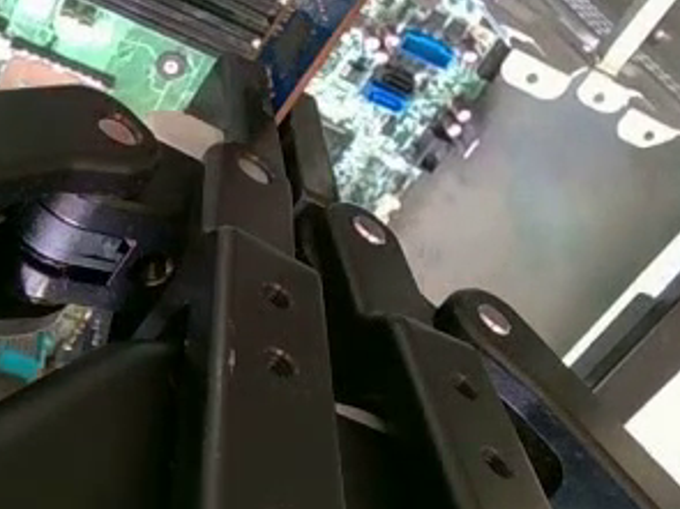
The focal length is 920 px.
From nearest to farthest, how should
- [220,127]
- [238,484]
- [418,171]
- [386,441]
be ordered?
[238,484] → [386,441] → [220,127] → [418,171]

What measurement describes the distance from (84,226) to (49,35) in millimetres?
253

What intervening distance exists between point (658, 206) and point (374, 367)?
0.204 m

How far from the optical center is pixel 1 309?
0.103m

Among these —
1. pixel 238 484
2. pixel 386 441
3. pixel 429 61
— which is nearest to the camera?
pixel 238 484

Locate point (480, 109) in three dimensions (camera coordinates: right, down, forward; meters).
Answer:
(0.056, -0.060, 0.377)

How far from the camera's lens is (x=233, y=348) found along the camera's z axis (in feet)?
0.269

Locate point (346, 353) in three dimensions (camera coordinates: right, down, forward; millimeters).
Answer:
(0, 11, 106)

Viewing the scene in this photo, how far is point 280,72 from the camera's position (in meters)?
0.149

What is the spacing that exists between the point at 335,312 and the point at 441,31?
26.6 centimetres

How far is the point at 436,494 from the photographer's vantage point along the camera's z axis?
82 mm

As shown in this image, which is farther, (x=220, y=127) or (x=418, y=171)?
(x=418, y=171)

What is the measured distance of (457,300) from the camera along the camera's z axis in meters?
0.121

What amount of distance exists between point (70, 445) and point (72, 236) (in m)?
0.037

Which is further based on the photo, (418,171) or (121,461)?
(418,171)

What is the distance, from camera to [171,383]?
0.084 metres

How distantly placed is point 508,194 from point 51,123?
0.866ft

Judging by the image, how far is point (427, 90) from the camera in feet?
1.224

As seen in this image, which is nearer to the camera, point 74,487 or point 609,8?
point 74,487

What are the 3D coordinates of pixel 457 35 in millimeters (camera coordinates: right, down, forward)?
(46, -86, 358)

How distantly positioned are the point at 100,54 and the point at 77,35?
1.2cm

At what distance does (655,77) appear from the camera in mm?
261

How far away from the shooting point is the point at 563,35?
23.6 cm
